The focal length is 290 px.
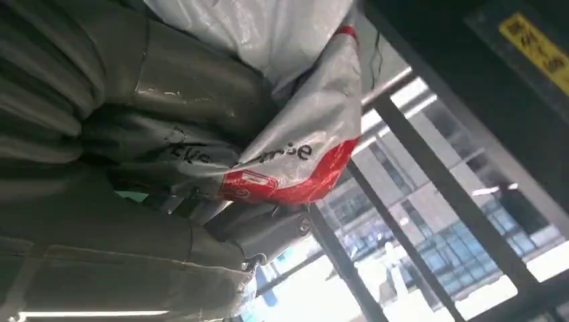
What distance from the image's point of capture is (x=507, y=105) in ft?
0.87

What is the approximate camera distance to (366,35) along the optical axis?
0.47 metres

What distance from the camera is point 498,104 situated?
0.27m

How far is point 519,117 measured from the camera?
0.26 m

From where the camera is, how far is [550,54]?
0.26 meters
